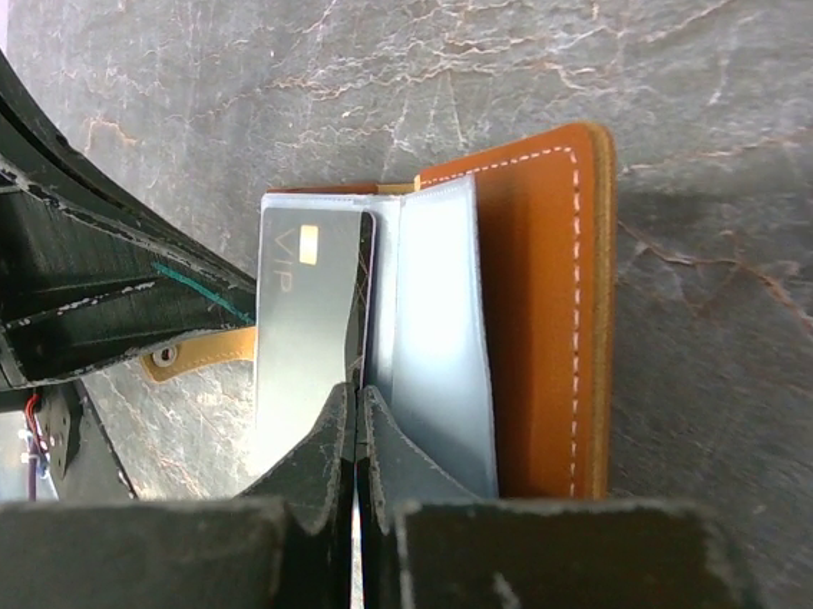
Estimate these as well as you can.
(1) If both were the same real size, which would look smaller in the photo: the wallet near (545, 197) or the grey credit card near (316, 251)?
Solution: the grey credit card
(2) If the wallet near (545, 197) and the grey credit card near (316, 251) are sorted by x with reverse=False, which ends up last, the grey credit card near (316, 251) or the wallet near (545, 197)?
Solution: the wallet
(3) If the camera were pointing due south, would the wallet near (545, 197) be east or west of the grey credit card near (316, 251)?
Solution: west
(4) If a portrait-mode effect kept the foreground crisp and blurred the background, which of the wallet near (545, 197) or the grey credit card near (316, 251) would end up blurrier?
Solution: the grey credit card
